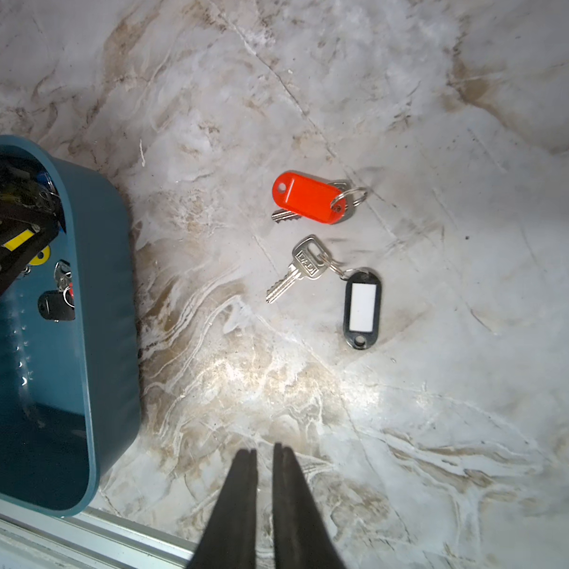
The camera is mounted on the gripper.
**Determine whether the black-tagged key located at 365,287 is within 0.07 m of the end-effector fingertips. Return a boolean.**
False

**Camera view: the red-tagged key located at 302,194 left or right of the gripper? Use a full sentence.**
Aligning the TCP with the red-tagged key located at 302,194 requires a shift to the right.

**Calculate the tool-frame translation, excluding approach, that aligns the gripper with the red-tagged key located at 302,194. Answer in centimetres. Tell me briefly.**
It's 2.2 cm right and 4.4 cm up.

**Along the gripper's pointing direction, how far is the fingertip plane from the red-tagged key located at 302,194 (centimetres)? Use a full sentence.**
Along where the gripper points, the separation between its tips and the red-tagged key located at 302,194 is 14.4 cm.

